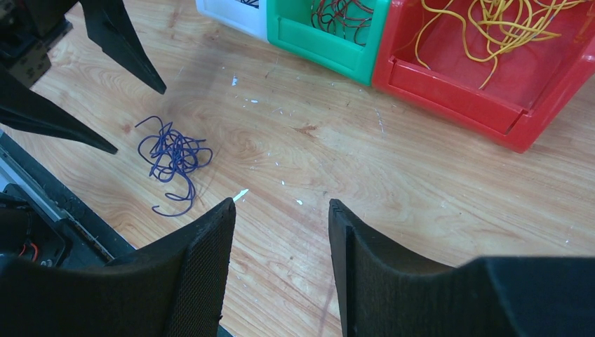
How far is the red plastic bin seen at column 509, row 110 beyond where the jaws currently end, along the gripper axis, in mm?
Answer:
72 millimetres more.
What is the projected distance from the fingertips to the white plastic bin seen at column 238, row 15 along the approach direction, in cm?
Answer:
Estimated 24.6 centimetres.
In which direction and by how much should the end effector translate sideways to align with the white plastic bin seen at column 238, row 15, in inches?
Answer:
Roughly 2.1 inches left.
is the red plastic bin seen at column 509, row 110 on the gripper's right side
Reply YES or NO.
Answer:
YES.
